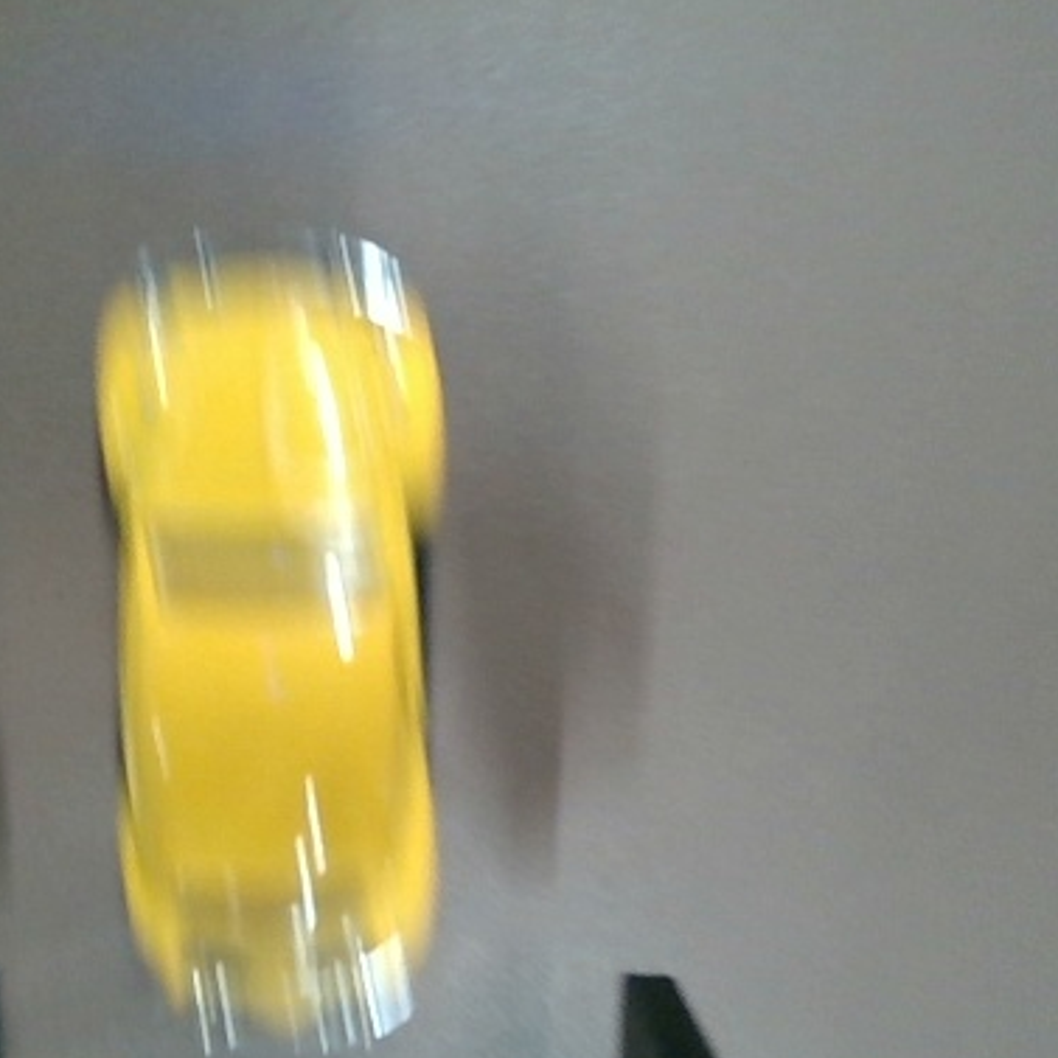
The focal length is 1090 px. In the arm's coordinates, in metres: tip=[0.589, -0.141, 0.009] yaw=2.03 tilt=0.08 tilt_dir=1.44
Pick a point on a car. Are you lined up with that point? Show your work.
Car: at (268, 377)
Spot straight below the gripper: (319, 971)
Offset right in the image ≈ -0.004 m
Offset up in the image ≈ 0.091 m
Image right, in the arm's axes = (cos(yaw), sin(yaw)) = (cos(2.03), sin(2.03)) = (-0.443, 0.896)
Image up, in the arm's axes = (-sin(yaw), cos(yaw)) = (-0.896, -0.443)
Move = offset right × image right + offset up × image up = -0.004 × (-0.443, 0.896) + 0.091 × (-0.896, -0.443) = (-0.080, -0.044) m
Target = tip + move = (0.589, -0.141) + (-0.080, -0.044) = (0.509, -0.185) m
Length of the move = √((-0.080)² + (-0.044)²) = 0.091 m
Lined up (within 0.02 m)? 0.091 ≥ 0.02, so no
